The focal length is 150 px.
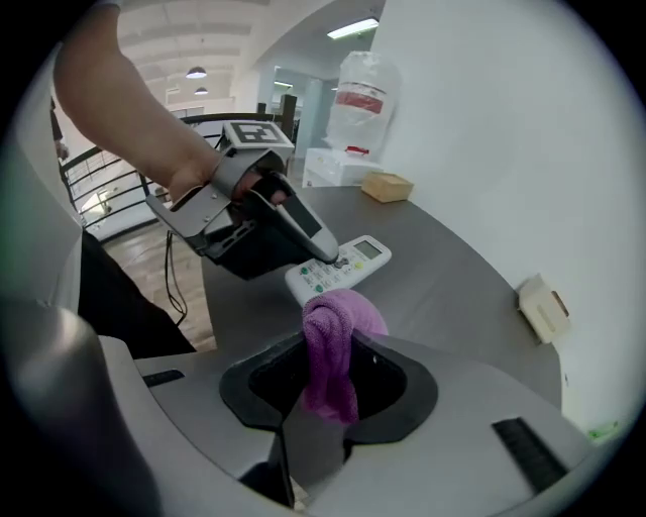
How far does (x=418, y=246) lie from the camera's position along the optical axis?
369 mm

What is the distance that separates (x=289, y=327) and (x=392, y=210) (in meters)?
0.495

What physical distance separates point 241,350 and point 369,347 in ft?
0.470

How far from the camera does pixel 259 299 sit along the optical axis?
187 mm

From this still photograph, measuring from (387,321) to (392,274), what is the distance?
101 millimetres

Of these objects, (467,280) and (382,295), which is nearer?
(382,295)

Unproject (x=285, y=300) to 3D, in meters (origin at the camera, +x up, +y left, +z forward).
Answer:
(-0.060, 0.058, 0.194)

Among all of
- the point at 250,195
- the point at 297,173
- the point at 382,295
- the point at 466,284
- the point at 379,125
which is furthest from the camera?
the point at 297,173

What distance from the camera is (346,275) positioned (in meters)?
0.151

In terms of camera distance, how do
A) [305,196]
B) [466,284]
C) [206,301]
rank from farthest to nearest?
[305,196] > [466,284] > [206,301]

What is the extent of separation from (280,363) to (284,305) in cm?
12.9

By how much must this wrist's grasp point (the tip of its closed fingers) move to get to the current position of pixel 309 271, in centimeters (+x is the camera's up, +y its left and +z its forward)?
(3.8, 1.2, 4.1)

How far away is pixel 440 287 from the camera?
276mm

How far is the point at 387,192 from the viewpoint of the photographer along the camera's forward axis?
507mm

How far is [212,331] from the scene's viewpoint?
0.475 feet

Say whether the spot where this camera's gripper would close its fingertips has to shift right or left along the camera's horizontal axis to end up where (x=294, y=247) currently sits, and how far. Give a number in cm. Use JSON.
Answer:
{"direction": "left", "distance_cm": 2.8}

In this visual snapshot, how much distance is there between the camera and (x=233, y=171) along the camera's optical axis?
105 mm

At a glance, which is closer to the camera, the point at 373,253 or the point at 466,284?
the point at 373,253

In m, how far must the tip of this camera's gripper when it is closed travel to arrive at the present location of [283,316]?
0.090

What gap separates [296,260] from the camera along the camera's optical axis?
6.51 inches

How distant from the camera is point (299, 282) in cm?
13.8

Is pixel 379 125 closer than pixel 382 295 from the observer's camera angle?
No

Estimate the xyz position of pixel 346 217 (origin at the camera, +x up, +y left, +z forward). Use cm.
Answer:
(10.0, -4.8, 38.9)

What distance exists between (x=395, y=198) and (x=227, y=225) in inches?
24.26

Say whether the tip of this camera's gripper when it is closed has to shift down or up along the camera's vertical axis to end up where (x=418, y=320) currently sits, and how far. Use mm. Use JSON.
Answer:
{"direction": "down", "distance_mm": 50}

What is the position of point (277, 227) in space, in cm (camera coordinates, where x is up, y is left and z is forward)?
(2.5, 4.6, 13.0)

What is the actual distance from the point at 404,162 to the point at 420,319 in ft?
2.309
